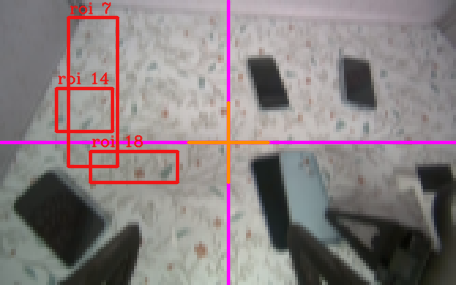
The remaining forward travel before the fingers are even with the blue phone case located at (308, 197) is 5.9 inches.
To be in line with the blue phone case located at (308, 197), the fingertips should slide 6.8 inches right.
